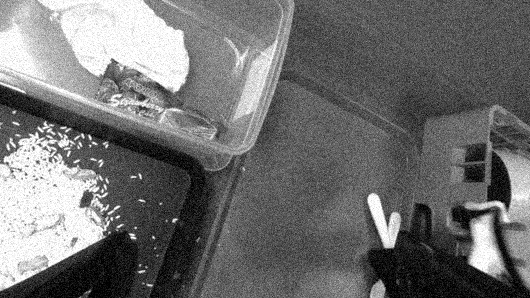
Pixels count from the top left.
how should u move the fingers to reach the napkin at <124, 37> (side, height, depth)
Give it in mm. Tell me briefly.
141 mm left, 56 mm up and 219 mm forward in the gripper frame.
